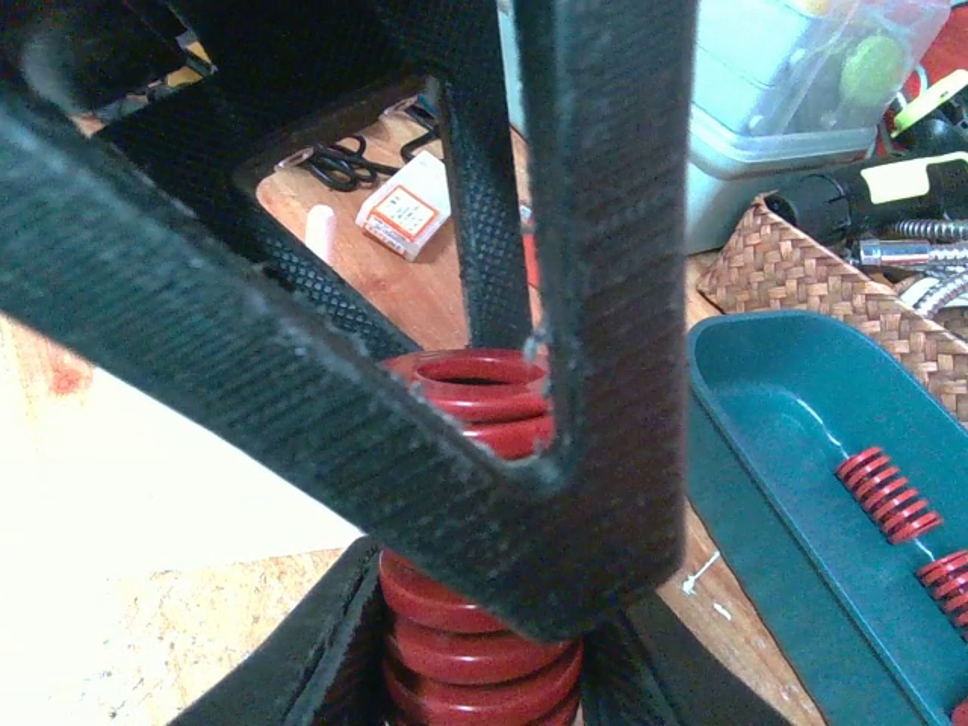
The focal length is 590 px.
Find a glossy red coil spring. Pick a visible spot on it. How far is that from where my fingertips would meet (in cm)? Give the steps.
Where the fingertips would meet: at (484, 562), depth ≈ 9.6 cm
Glossy red coil spring: at (893, 502), depth ≈ 33.2 cm
Ahead = object depth - fingertip depth = 33.2 - 9.6 = 23.6 cm
Right of the fingertips ≈ 23.6 cm
Down from the fingertips ≈ 4.9 cm
Total distance = sqrt(ahead^2 + right^2 + down^2) = sqrt(23.6^2 + 23.6^2 + 4.9^2) = 33.7 cm
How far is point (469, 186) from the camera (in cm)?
9.2
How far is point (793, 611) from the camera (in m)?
0.26
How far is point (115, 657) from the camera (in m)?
0.21
